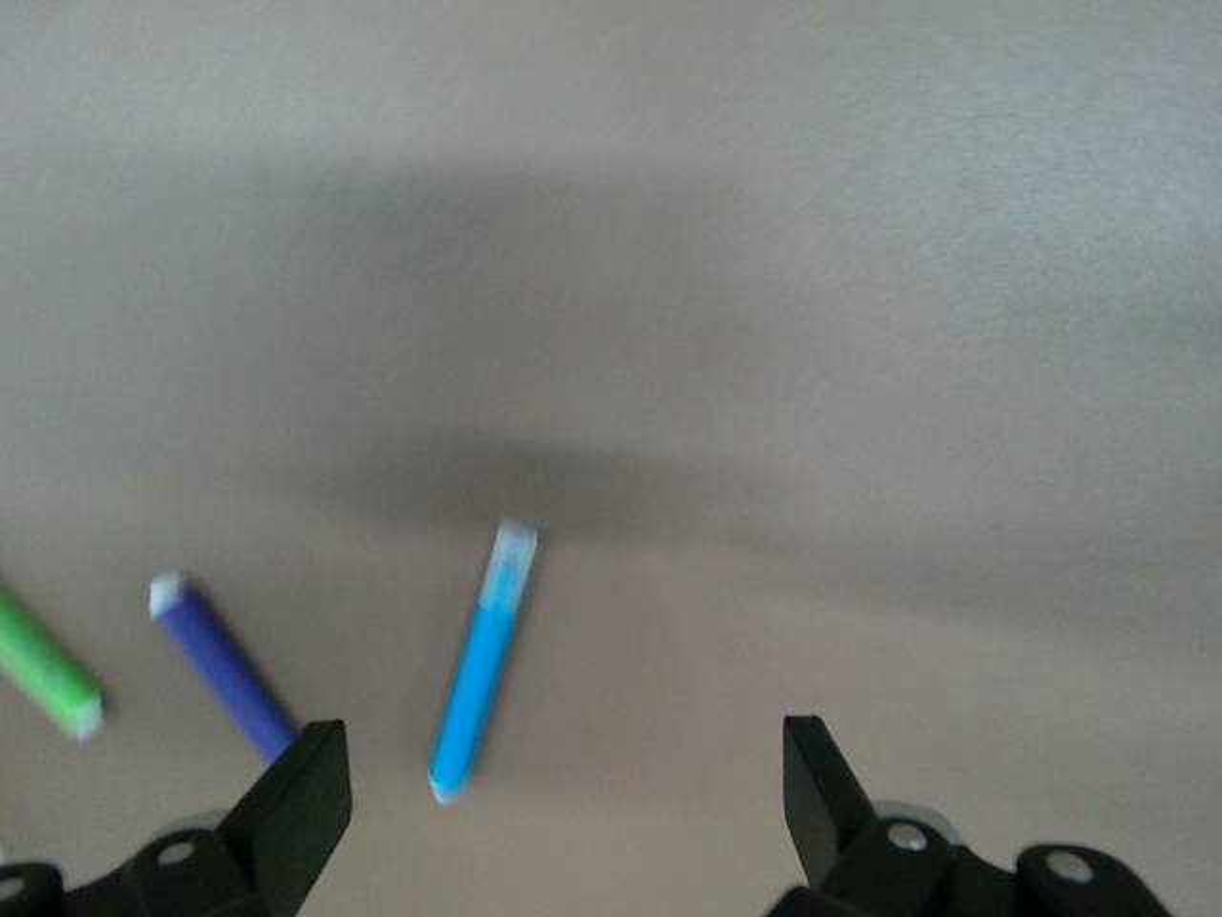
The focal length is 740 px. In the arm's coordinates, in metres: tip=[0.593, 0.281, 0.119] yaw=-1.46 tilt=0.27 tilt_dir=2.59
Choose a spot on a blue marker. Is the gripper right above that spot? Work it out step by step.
Blue marker: pixel (489, 635)
Spot straight below the gripper: (634, 525)
Gap right in the image ≈ -0.055 m
Gap up in the image ≈ -0.045 m
Image right, in the arm's axes = (cos(yaw), sin(yaw)) = (cos(-1.46), sin(-1.46)) = (0.111, -0.994)
Image up, in the arm's axes = (-sin(yaw), cos(yaw)) = (0.994, 0.111)
Move = gap right × image right + gap up × image up = -0.055 × (0.111, -0.994) + (-0.045) × (0.994, 0.111) = (-0.051, 0.050) m
Target = tip + move = (0.593, 0.281) + (-0.051, 0.050) = (0.542, 0.331) m
Distance to move = √((-0.051)² + 0.050²) = 0.071 m
Lined up (within 0.02 m)? 0.071 ≥ 0.02, so no
